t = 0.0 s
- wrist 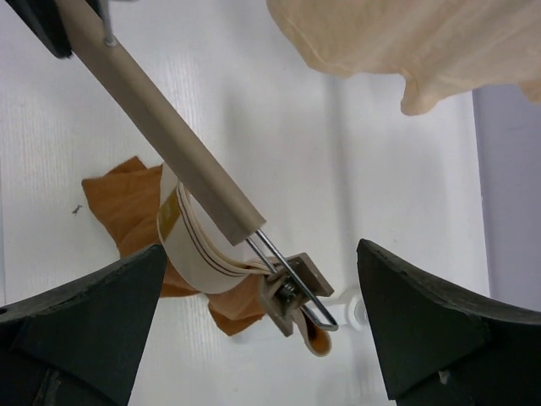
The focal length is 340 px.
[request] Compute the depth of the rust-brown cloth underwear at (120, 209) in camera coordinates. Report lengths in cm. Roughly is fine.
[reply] 37 centimetres
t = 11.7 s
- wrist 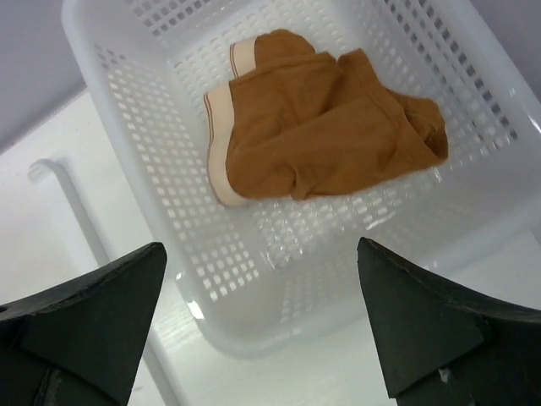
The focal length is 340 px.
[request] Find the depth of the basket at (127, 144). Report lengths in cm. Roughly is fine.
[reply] 26 centimetres
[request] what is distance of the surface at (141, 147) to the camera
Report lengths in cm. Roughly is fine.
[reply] 28 centimetres
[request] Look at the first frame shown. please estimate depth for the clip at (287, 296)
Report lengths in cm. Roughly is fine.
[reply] 16 centimetres
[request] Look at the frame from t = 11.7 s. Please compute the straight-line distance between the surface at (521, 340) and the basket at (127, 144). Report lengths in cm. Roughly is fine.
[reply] 27 centimetres
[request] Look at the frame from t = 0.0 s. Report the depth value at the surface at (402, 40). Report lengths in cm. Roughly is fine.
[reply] 30 centimetres
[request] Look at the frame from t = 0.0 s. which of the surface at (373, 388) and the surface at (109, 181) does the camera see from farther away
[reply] The surface at (373, 388)
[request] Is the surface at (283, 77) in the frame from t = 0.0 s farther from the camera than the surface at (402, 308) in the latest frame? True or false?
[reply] True
